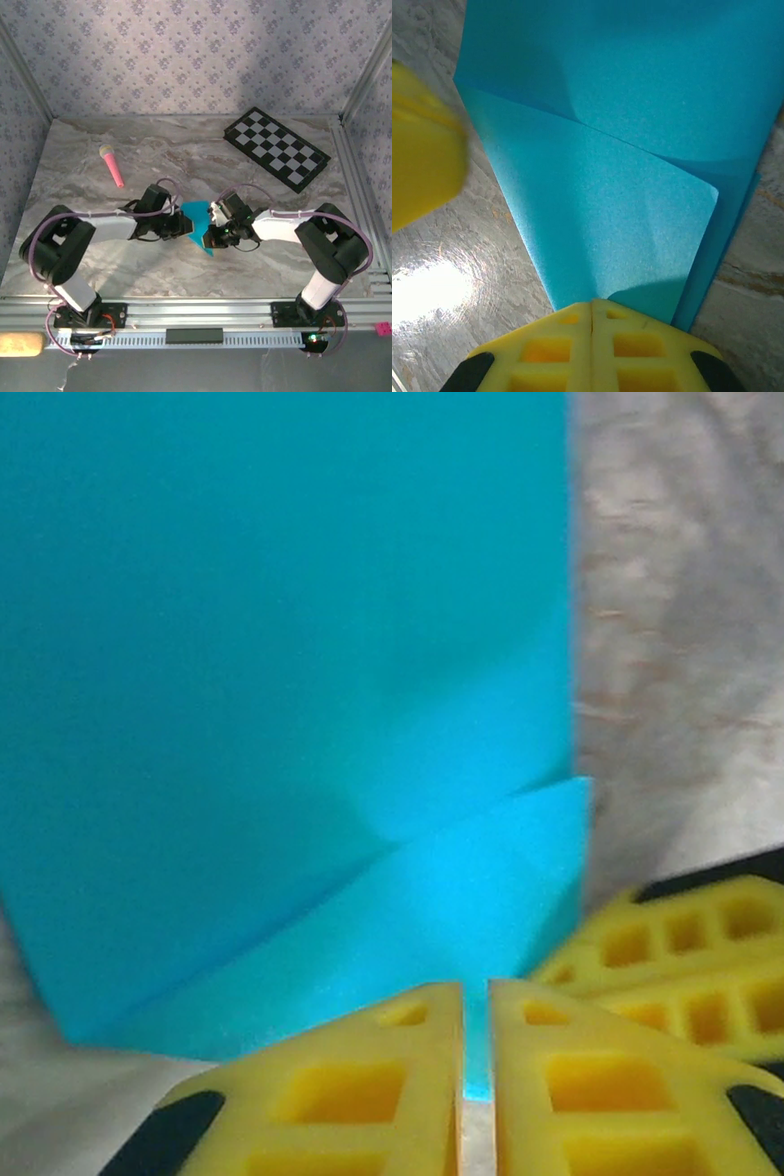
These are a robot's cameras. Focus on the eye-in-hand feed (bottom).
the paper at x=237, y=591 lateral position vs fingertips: left: 29 millimeters
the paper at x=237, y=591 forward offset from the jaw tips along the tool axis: 17 millimeters
